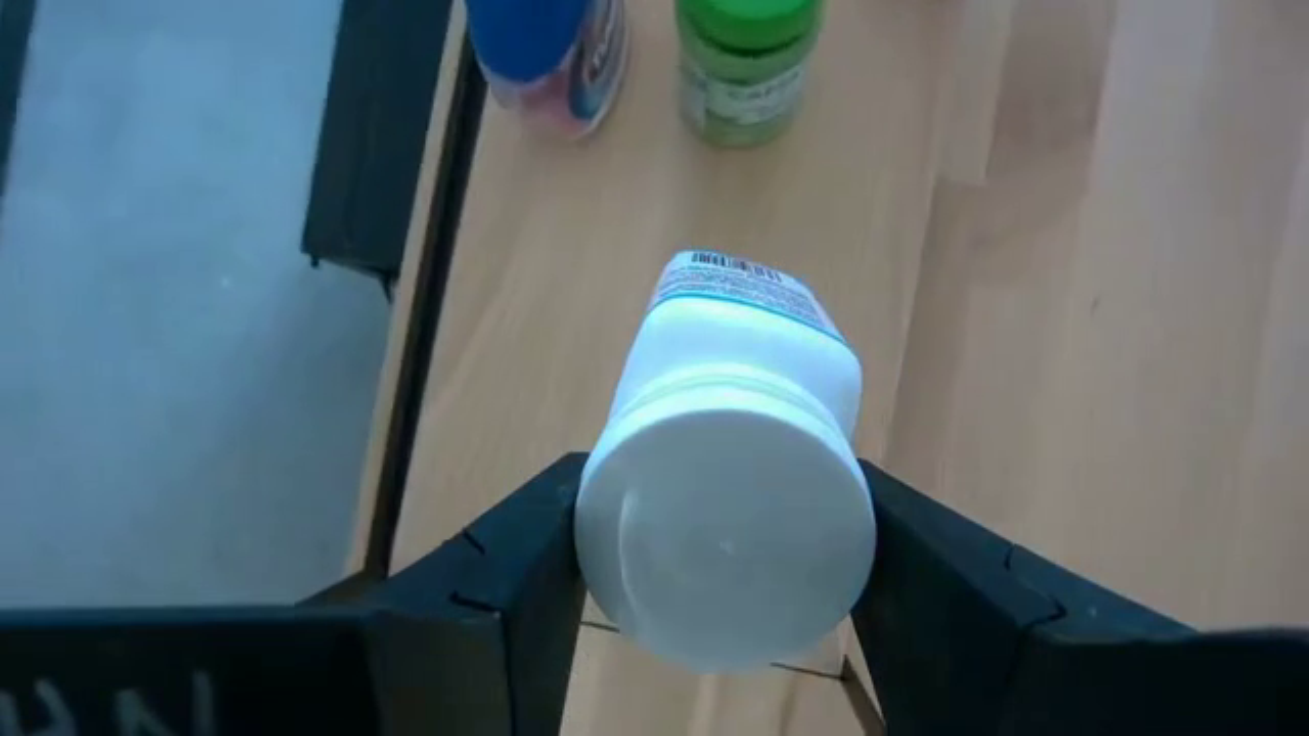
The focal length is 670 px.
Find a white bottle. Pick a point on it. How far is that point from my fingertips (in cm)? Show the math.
Where the fingertips would meet: at (721, 490), depth ≈ 11.0 cm
White bottle: at (725, 503), depth ≈ 8.6 cm
Ahead = object depth - fingertip depth = 8.6 - 11.0 = -2.4 cm
Right of the fingertips ≈ -0.2 cm
Down from the fingertips ≈ -0.2 cm
Straight-line distance = sqrt(ahead^2 + right^2 + down^2) = sqrt((-2.4)^2 + (-0.2)^2 + (-0.2)^2) = 2.4 cm
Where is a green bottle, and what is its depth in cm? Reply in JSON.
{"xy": [747, 37], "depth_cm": 20.0}
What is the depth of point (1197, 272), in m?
0.32
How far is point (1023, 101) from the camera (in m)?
0.33
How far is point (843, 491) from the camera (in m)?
0.09
